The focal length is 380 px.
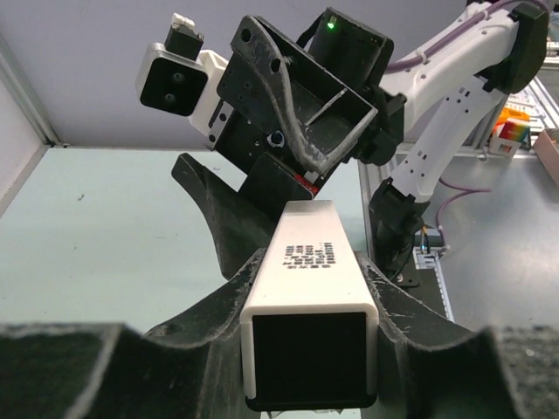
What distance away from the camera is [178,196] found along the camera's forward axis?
31.45 inches

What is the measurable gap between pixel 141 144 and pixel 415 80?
0.749 m

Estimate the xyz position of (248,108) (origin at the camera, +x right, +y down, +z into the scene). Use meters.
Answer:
(-0.021, -0.070, 0.266)

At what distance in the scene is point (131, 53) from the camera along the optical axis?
2.586 feet

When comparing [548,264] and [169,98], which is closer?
[169,98]

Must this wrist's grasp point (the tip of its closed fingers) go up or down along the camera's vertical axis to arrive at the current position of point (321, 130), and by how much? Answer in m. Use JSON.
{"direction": "up", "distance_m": 0.063}

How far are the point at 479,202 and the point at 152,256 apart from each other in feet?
2.178

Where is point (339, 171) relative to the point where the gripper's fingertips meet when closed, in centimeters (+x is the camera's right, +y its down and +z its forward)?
(12.2, -10.4, 68.7)

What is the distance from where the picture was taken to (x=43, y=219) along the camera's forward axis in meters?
0.773

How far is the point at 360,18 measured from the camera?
0.690 meters

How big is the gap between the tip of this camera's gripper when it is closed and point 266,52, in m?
0.142

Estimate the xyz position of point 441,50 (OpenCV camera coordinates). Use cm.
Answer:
(17.8, -17.5, 39.6)

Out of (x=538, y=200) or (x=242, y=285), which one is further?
(x=538, y=200)

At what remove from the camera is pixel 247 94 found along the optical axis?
0.262m

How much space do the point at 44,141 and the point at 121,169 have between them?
0.238 meters

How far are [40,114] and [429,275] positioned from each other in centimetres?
90.9

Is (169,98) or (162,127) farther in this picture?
(162,127)

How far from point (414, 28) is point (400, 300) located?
0.743 metres

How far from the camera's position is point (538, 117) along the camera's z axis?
0.943 meters

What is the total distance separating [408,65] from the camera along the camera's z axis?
395 millimetres

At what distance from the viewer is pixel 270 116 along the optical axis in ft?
0.851

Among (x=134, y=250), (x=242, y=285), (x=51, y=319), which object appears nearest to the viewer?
(x=242, y=285)

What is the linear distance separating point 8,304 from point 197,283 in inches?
11.93

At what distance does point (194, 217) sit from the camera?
30.00 inches

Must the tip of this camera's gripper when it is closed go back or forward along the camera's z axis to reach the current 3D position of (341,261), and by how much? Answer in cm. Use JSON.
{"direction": "back", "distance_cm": 4.2}

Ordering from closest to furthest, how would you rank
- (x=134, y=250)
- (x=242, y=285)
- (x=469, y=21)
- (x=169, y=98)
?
(x=242, y=285), (x=169, y=98), (x=469, y=21), (x=134, y=250)

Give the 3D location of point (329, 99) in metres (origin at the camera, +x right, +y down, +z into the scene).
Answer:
(0.032, -0.069, 0.234)
